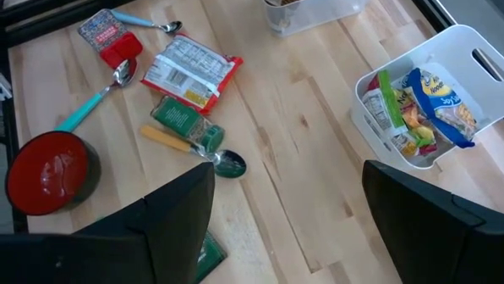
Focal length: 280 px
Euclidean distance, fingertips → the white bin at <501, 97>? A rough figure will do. About 41 centimetres
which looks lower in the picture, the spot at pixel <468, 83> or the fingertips The fingertips
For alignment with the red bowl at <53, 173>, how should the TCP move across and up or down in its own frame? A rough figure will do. Left by 32 centimetres / down by 14 centimetres
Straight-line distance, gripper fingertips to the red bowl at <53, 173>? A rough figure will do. About 43 centimetres
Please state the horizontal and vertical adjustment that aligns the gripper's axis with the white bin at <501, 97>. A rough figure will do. Right by 31 centimetres / down by 4 centimetres
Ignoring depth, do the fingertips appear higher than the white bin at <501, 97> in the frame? No
